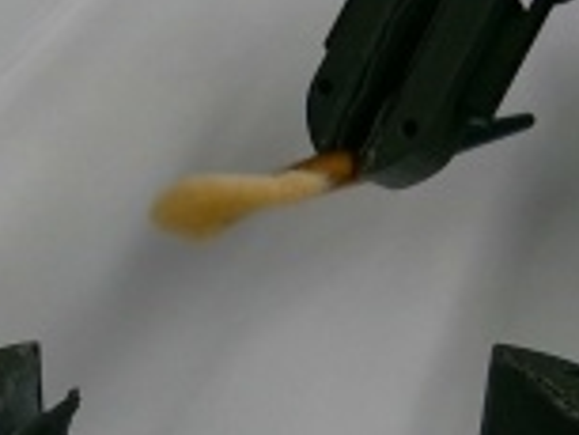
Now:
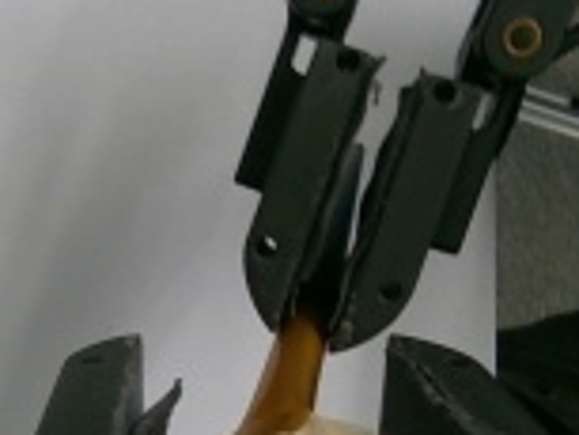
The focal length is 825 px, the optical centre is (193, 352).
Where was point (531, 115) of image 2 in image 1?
out of view
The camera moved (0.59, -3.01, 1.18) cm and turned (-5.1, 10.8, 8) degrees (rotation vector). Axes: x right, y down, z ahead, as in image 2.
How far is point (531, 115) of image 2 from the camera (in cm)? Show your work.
Same point in image 1: out of view, so can't triangulate
Estimated depth: about 137.9 cm
